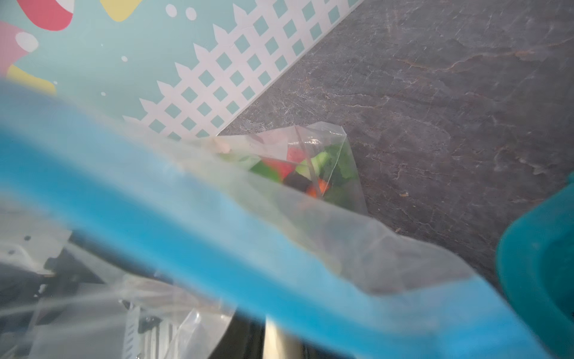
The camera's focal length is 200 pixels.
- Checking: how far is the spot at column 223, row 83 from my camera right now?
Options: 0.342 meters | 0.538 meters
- 0.538 meters
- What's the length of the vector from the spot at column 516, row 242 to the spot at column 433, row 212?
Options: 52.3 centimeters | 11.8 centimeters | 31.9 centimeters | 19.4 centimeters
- 11.8 centimeters
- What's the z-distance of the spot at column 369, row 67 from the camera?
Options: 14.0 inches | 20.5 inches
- 14.0 inches
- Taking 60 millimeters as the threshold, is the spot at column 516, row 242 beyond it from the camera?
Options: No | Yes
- Yes
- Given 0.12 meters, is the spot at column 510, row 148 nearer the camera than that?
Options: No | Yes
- No
